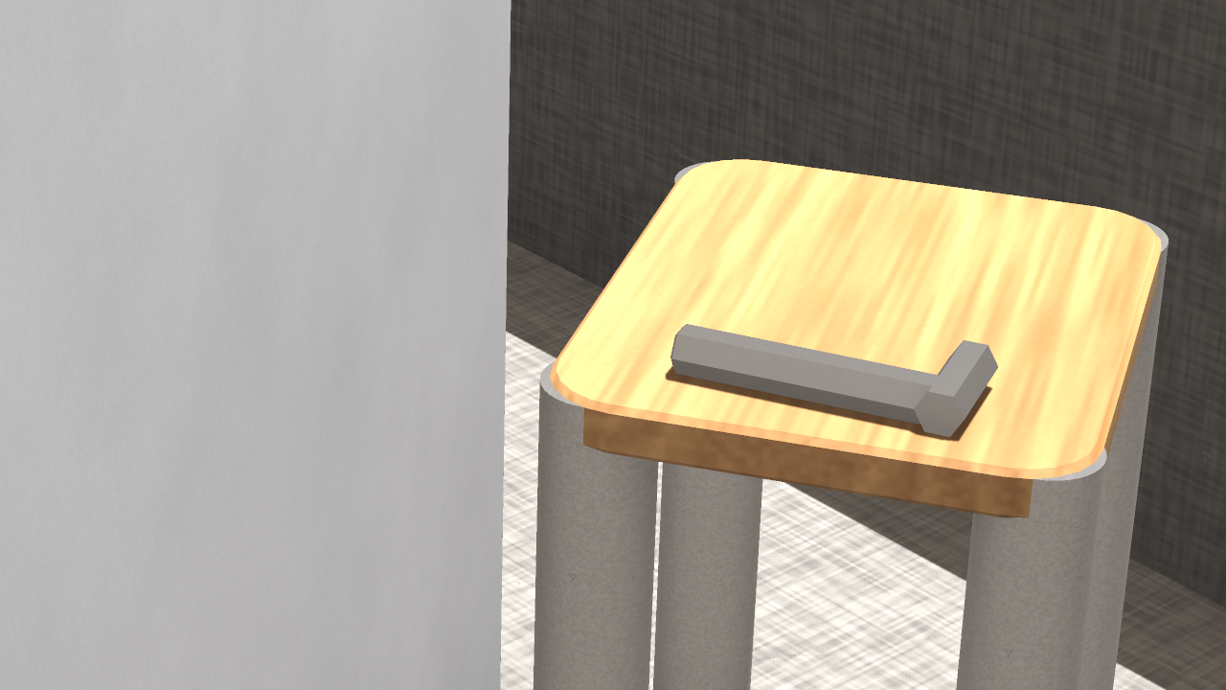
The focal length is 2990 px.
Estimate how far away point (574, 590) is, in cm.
44.1
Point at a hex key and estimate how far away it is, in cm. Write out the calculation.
Location: (839, 377)
Endpoints: (677, 332), (981, 393)
Size in the image = sqrt((981 - 677)^2 + (393 - 332)^2) = 310 px
True size ≈ 4.5 cm
Distance = focal length * true size / size in the image = 2990 * 4.5 / 310 = 43.4 cm
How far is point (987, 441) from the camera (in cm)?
41.9
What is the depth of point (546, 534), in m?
0.440
